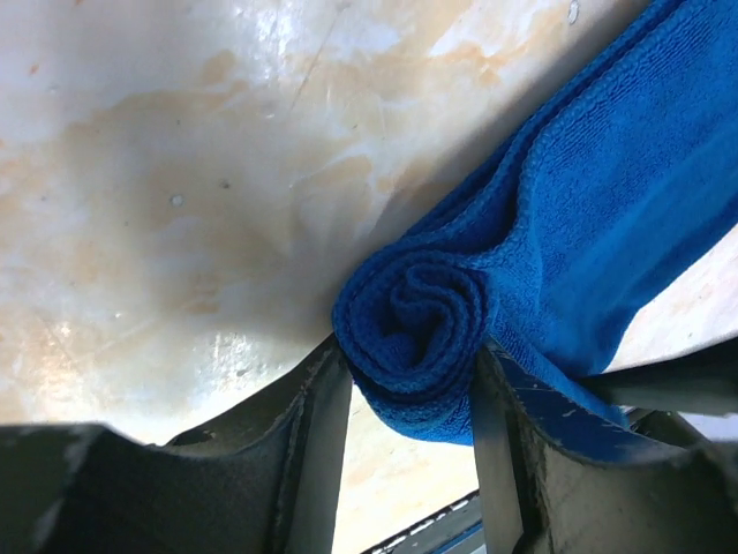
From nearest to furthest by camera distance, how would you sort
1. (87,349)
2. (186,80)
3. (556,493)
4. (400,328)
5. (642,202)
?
1. (556,493)
2. (186,80)
3. (87,349)
4. (400,328)
5. (642,202)

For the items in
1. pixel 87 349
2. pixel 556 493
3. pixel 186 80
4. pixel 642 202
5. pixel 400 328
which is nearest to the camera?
pixel 556 493

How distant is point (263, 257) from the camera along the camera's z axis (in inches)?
4.62

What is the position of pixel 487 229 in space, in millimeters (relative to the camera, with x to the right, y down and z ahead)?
(33, -13, 136)

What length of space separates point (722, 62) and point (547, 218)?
0.08m

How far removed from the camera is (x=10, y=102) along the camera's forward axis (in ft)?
0.25

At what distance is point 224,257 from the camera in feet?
0.37

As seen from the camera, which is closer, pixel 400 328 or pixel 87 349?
pixel 87 349

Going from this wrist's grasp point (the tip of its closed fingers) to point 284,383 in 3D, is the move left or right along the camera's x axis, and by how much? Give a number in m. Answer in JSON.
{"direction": "left", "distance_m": 0.029}

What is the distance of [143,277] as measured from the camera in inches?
4.13

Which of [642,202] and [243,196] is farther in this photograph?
[642,202]

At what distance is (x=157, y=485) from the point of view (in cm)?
4.4

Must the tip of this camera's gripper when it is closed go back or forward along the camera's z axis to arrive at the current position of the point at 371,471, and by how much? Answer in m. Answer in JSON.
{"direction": "forward", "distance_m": 0.078}

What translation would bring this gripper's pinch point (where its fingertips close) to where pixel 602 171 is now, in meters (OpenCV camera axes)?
(0.062, -0.052, 0.002)

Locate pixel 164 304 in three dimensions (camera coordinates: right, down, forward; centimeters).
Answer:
(-4.4, 0.6, 11.1)

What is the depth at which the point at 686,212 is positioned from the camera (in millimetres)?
201

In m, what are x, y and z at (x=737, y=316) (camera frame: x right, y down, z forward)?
(0.384, 0.041, 0.486)

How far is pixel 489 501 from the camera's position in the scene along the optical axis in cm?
10.8

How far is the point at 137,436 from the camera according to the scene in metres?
0.13

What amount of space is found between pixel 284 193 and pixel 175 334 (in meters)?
0.04

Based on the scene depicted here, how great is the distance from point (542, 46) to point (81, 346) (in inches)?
4.95

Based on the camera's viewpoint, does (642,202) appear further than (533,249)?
Yes

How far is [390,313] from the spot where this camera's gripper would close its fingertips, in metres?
0.01

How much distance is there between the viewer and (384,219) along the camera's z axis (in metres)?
0.13

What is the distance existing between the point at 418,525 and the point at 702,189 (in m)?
0.26

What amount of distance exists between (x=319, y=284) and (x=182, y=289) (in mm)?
35

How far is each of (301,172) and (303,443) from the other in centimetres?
5.6
